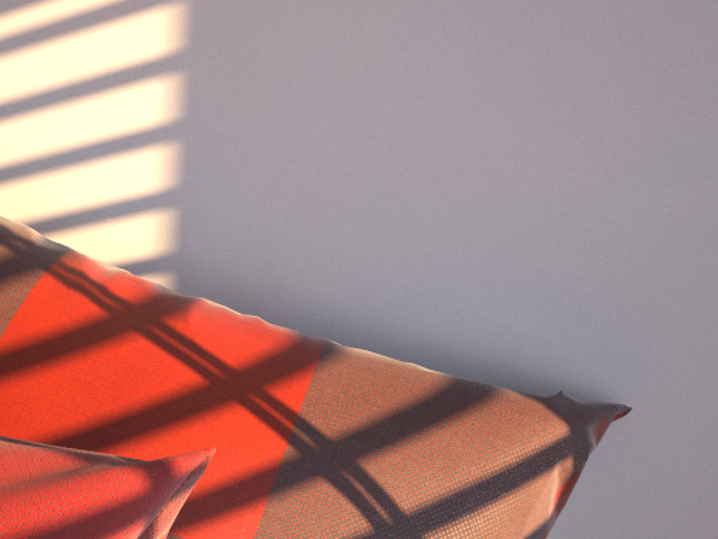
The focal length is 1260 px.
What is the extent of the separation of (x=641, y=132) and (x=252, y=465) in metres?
0.45

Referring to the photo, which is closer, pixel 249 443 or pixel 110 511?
pixel 110 511

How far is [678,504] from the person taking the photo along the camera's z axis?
3.95ft

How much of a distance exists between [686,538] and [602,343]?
0.66 ft

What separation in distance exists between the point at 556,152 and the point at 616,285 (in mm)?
132

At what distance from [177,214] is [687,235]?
50 centimetres

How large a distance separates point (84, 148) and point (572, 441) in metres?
0.58

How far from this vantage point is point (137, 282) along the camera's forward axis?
1120mm

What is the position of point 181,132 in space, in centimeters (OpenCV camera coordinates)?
(-18, -14, 127)

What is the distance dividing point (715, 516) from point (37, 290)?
650 millimetres

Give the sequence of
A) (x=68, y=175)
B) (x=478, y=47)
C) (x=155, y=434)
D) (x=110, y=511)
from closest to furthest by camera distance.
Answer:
(x=110, y=511) → (x=155, y=434) → (x=478, y=47) → (x=68, y=175)

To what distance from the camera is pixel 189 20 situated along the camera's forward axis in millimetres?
1230

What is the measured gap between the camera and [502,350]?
1.22 metres

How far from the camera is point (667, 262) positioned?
3.77ft

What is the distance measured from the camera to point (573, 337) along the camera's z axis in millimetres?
1193

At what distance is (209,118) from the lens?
4.11 feet

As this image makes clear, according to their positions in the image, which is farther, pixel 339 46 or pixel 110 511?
pixel 339 46

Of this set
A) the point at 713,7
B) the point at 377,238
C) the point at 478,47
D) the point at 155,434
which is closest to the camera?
the point at 155,434

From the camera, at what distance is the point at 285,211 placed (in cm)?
125

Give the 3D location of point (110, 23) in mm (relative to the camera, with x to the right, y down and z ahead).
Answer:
(-252, -250, 1259)

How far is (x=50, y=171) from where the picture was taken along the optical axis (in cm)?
133

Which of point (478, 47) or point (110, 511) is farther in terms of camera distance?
point (478, 47)

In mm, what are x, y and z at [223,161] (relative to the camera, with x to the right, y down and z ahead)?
(-136, -109, 1259)
